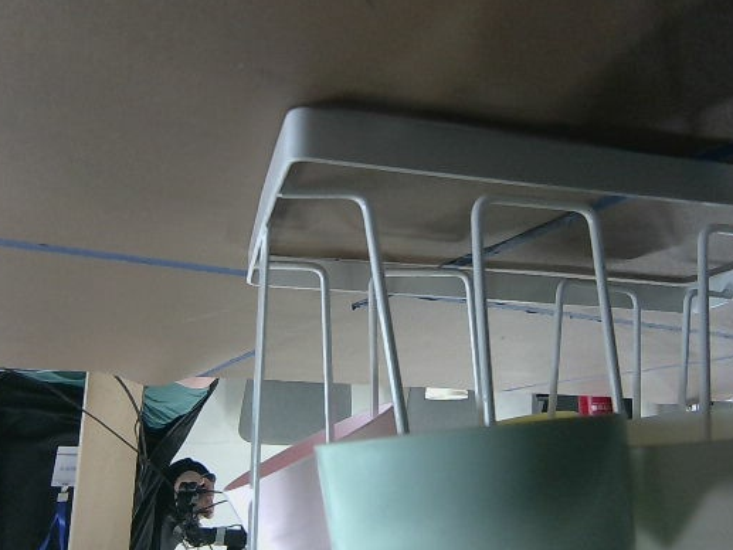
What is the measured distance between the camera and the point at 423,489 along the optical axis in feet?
0.42

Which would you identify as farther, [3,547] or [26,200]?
[3,547]

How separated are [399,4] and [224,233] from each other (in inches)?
5.87

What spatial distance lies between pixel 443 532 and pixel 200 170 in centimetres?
13.0

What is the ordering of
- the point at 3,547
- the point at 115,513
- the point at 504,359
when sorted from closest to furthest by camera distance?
the point at 504,359 < the point at 115,513 < the point at 3,547

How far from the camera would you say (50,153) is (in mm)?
193

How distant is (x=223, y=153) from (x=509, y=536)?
0.424 ft

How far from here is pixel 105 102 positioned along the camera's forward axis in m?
0.17

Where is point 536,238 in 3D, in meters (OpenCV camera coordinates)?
(0.069, -0.015, 0.266)

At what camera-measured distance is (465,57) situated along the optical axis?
146mm

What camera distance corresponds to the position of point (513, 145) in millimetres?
178

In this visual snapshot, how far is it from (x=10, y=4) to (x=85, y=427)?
1194 millimetres

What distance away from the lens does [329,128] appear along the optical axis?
0.542 feet

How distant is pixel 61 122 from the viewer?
17.6cm

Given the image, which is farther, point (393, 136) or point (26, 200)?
point (26, 200)

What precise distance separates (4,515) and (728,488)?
1.57m

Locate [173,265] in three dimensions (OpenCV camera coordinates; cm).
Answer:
(-8.7, -0.4, 30.3)

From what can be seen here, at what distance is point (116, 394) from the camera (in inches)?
47.95

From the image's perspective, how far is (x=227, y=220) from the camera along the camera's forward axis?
24.6cm

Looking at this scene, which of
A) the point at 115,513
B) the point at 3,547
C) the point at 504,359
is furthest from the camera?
the point at 3,547

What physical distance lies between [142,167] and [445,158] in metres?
0.09

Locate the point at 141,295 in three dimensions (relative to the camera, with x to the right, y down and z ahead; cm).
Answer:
(-12.0, 1.1, 35.5)

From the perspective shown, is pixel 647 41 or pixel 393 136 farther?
pixel 393 136
